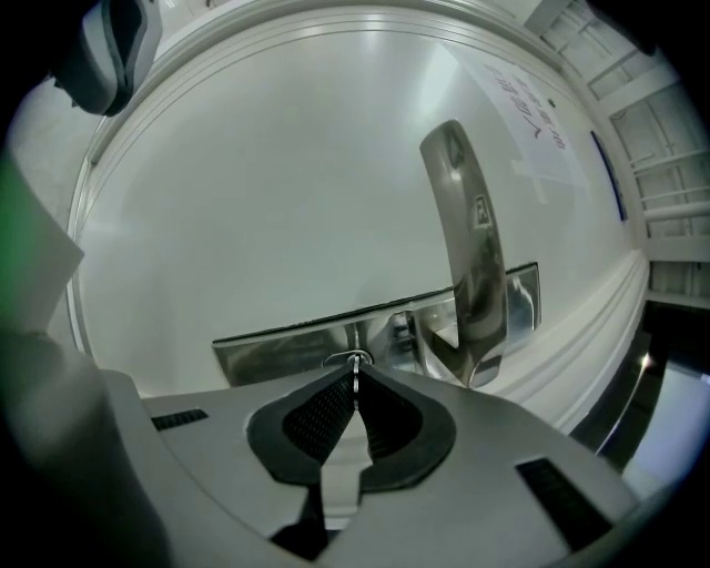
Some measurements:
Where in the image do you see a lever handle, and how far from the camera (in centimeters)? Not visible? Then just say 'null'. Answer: column 469, row 244, 6.2 centimetres
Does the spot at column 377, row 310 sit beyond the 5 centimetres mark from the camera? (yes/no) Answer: yes
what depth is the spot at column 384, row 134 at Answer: roughly 12.2 centimetres
